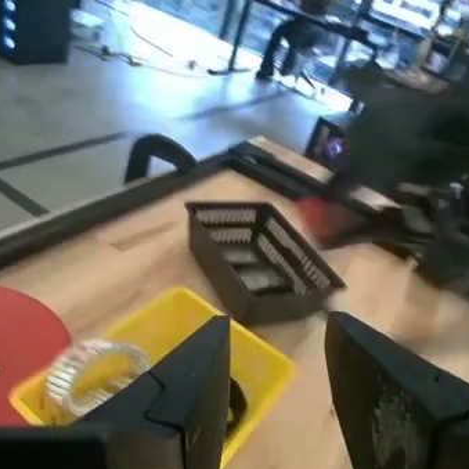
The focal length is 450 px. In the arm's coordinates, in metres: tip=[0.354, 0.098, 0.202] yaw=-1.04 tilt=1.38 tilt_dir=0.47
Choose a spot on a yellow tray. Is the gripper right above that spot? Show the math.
Yellow tray: at (260, 363)
Spot straight below the gripper: below the image
Error right in the image ≈ 0.051 m
Error up in the image ≈ 0.159 m
Image right, in the arm's axes = (cos(yaw), sin(yaw)) = (cos(-1.04), sin(-1.04)) = (0.506, -0.862)
Image up, in the arm's axes = (-sin(yaw), cos(yaw)) = (0.862, 0.506)
Move = error right × image right + error up × image up = 0.051 × (0.506, -0.862) + 0.159 × (0.862, 0.506) = (0.163, 0.036) m
New position = tip + move = (0.354, 0.098) + (0.163, 0.036) = (0.517, 0.134) m
Length of the move = √(0.163² + 0.036²) = 0.167 m
Lined up (within 0.02 m)? 0.167 ≥ 0.02, so no
